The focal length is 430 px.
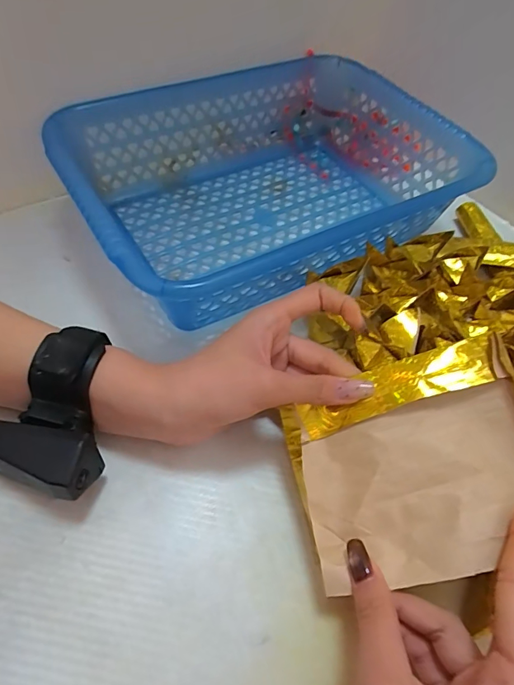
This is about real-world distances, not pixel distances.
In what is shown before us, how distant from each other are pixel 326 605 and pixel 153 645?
0.312ft

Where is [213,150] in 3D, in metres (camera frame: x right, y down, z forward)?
(-0.045, -0.202, 0.448)

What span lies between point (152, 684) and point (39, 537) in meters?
0.10

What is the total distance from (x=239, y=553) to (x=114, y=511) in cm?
7.9

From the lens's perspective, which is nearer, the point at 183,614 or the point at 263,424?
the point at 183,614

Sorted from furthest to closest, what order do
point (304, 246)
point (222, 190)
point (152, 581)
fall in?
point (222, 190) > point (304, 246) > point (152, 581)

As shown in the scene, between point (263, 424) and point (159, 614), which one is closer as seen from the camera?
point (159, 614)

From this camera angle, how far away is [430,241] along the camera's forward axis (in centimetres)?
39.0

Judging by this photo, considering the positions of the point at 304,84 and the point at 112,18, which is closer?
the point at 112,18

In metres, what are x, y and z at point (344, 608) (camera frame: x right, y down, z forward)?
(0.049, 0.148, 0.238)

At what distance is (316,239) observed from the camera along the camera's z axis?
0.29 meters

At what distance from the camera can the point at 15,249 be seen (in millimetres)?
381

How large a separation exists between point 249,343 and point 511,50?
42.7cm

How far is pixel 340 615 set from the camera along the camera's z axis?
0.24 m

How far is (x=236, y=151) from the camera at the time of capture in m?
0.46

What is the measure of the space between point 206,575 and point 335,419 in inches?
4.57

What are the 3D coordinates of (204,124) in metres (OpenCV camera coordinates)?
(-0.052, -0.217, 0.426)

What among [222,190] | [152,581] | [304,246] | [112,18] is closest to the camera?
[112,18]

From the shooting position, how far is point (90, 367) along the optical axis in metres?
0.25

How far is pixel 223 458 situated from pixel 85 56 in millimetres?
260

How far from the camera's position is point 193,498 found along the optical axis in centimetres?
26.6

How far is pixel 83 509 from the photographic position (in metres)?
0.26

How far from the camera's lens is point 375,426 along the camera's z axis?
24.4cm
